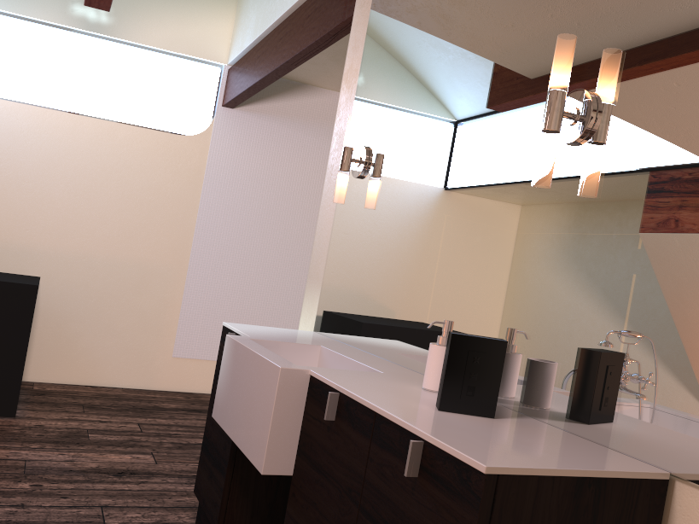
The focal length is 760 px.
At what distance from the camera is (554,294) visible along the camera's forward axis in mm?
1617

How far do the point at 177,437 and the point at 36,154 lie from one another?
91.5 inches

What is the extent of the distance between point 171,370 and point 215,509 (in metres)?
3.37

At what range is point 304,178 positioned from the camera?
6066mm

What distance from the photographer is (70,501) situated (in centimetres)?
315

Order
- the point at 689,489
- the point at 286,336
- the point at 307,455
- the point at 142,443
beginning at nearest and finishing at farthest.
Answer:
the point at 689,489
the point at 307,455
the point at 286,336
the point at 142,443

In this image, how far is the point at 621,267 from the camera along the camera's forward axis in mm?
1439

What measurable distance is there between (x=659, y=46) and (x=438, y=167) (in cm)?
85

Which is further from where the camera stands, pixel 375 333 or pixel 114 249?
pixel 114 249

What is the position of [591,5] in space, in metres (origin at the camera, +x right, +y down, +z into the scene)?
(0.54, -0.57, 1.69)

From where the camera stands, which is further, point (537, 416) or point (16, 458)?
point (16, 458)

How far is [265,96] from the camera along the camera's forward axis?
5.94 meters

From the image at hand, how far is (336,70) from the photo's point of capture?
5.51 metres

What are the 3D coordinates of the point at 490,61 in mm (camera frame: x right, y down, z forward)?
(384, -548, 2062)

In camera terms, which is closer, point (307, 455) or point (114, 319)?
point (307, 455)

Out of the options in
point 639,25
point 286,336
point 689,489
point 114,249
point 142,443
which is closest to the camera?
point 689,489

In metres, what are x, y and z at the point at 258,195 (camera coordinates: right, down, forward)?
(-0.71, -0.52, 5.94)

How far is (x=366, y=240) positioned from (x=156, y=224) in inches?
133

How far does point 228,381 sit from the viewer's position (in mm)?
2307

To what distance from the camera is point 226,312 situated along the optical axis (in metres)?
5.89

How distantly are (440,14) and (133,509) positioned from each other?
90.5 inches

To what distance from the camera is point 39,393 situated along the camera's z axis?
5094 millimetres

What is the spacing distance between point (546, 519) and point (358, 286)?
1.53 metres
